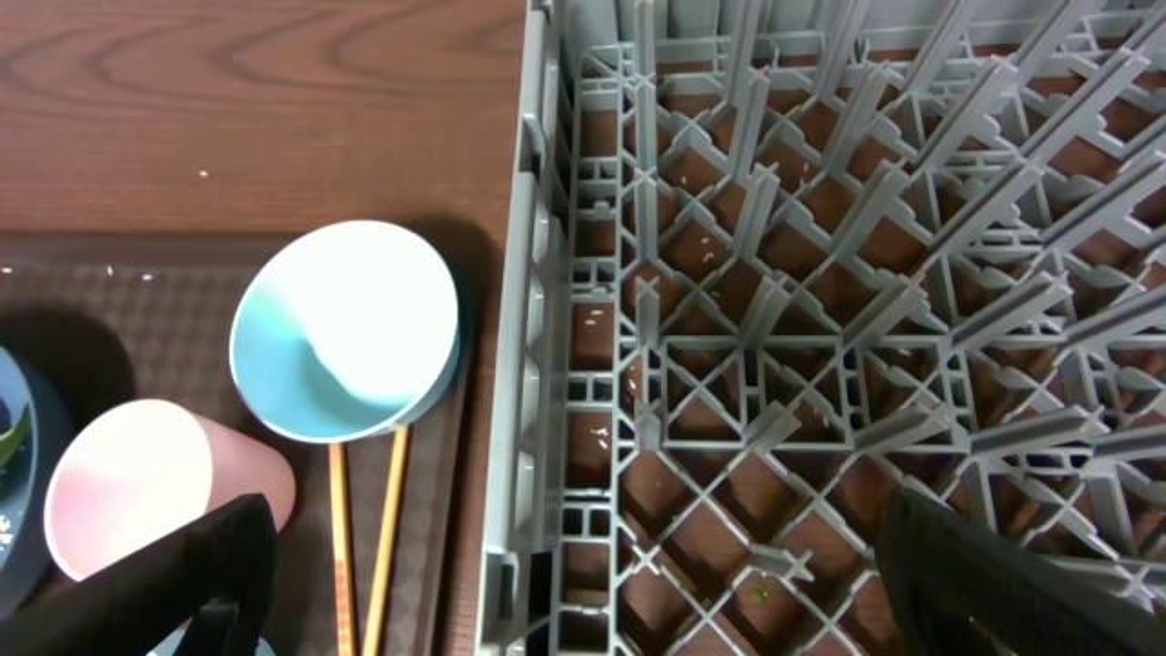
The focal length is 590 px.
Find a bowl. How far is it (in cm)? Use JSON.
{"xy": [347, 316], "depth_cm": 34.3}
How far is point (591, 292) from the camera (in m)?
0.33
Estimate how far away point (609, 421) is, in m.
0.31
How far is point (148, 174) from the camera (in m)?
0.42
